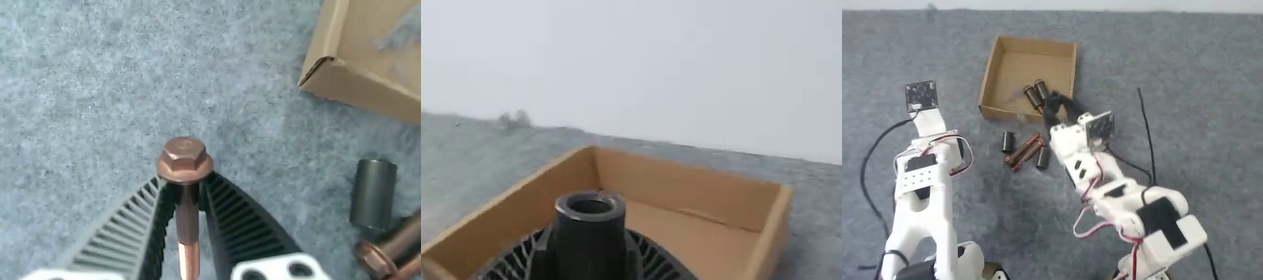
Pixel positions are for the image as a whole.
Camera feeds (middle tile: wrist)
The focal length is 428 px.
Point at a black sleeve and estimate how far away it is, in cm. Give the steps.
Pixel: (587, 260)
Edges: (550, 265), (626, 262)
Size in the image = sqrt((626 - 550)**2 + (265 - 262)**2) = 76 px
Actual size ~ 2.0 cm
Distance from the camera = focal length * actual size / size in the image = 428 * 2.0 / 76 = 11.3 cm
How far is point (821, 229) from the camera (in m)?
0.269
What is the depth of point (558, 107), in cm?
44.5
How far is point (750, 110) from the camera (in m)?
0.361
